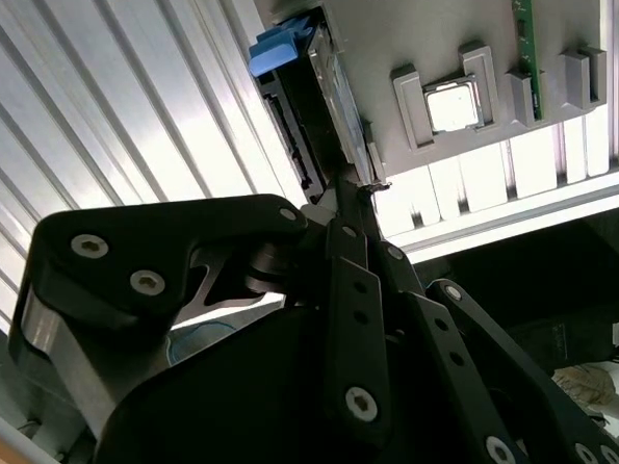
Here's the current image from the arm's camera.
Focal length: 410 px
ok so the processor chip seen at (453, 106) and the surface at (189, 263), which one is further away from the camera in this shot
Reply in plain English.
Checking the processor chip seen at (453, 106) against the surface at (189, 263), the farther from the camera turns out to be the processor chip seen at (453, 106).
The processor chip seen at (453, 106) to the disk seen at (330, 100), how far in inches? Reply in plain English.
From the processor chip seen at (453, 106) to the disk seen at (330, 100) it is 6.5 inches.
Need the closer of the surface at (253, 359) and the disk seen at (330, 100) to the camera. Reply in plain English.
Comparing the surface at (253, 359) with the disk seen at (330, 100), the nearer to the camera is the surface at (253, 359).
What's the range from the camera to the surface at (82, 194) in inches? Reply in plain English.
Seen from the camera, the surface at (82, 194) lies at a depth of 13.9 inches.
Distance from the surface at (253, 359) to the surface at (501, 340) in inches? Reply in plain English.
The distance separating the surface at (501, 340) and the surface at (253, 359) is roughly 2.6 inches.
